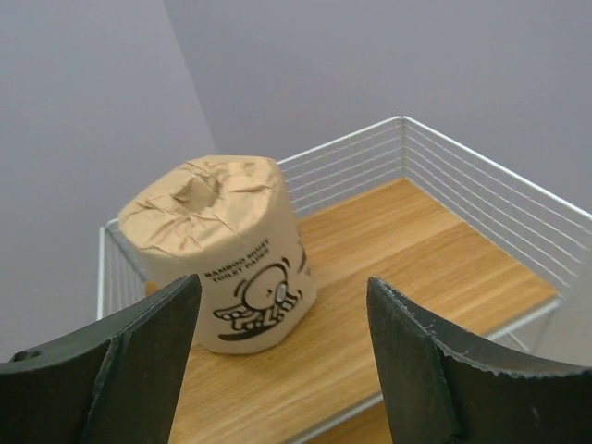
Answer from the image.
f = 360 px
Question: Tell me the distance between the surface at (x=361, y=30) and the surface at (x=123, y=163).
Answer: Looks like 33.9 cm.

Question: Is the surface at (x=123, y=163) farther from the camera than the surface at (x=464, y=16)?
Answer: Yes

Question: Which of these two is further from the camera: the surface at (x=165, y=145), the surface at (x=361, y=30)?
Answer: I'd go with the surface at (x=165, y=145).

Question: Estimate how far from the lens the surface at (x=240, y=334) is.
Answer: That's 24.2 cm.

Question: Which is the more faraway one, the surface at (x=339, y=102) or the surface at (x=564, y=283)?
Answer: The surface at (x=339, y=102), it's more distant.

